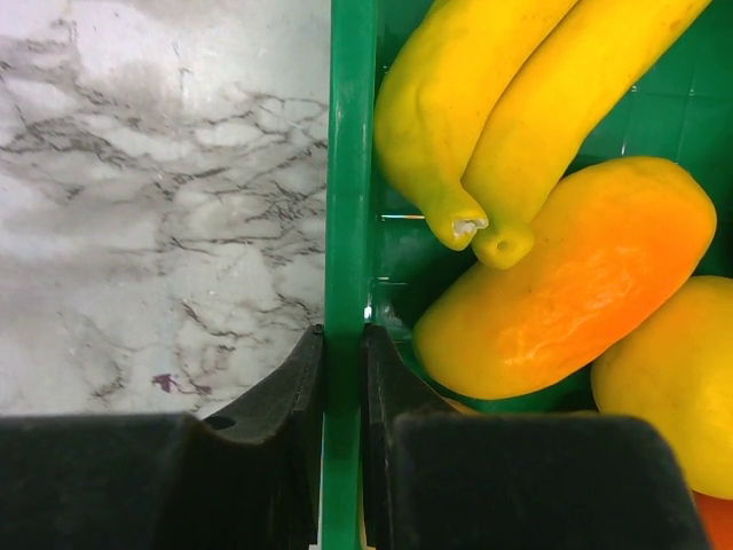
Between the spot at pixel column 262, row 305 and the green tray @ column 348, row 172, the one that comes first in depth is the green tray @ column 348, row 172.
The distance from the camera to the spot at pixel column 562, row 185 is 15.3 centimeters.
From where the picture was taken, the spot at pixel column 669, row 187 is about 14.6 centimeters away.
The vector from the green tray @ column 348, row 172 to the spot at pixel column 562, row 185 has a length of 8.0 centimeters.
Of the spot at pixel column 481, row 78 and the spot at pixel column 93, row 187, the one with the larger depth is the spot at pixel column 93, row 187.
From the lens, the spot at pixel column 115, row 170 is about 17.1 centimeters away.
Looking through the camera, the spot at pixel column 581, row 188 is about 14.9 centimeters away.
